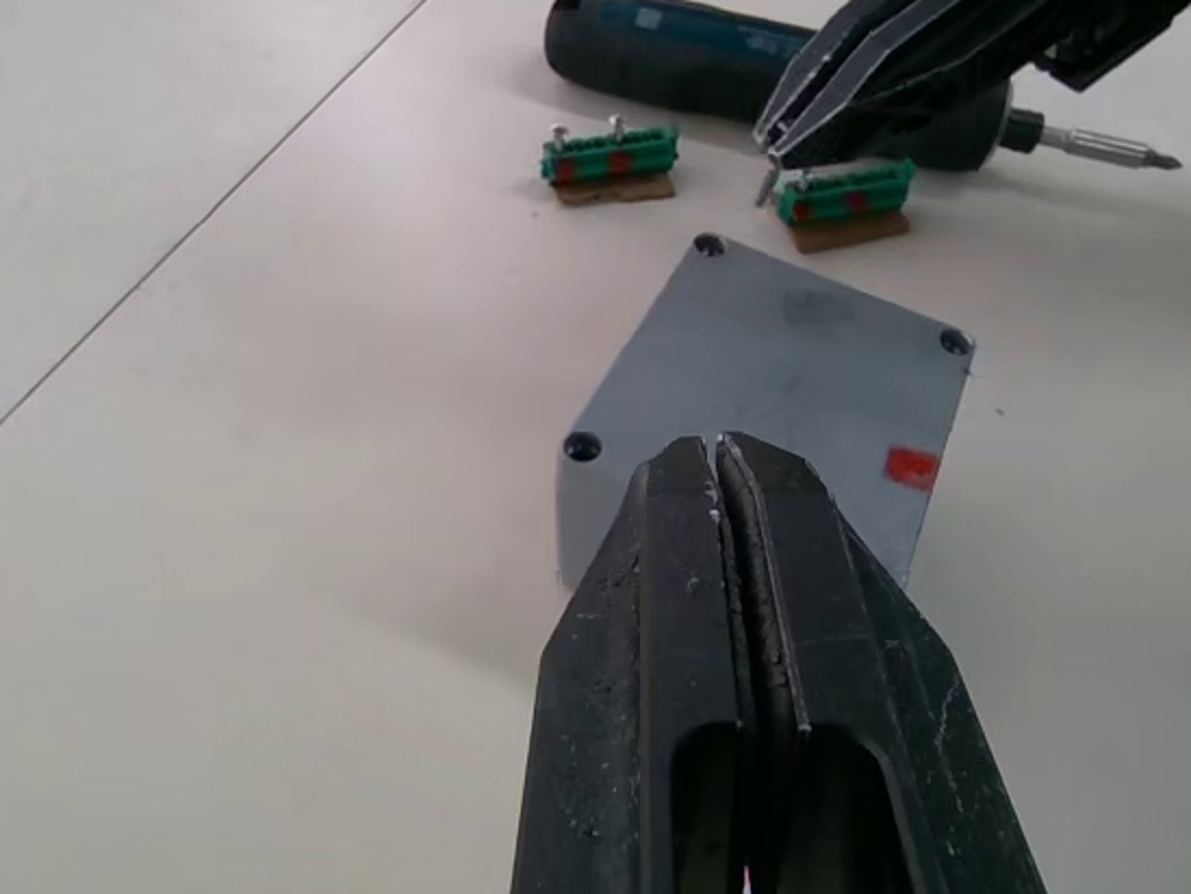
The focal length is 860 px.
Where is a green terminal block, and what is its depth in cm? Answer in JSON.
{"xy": [849, 196], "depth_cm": 28.2}
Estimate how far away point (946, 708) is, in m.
0.061
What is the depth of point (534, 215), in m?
0.283
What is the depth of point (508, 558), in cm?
21.0
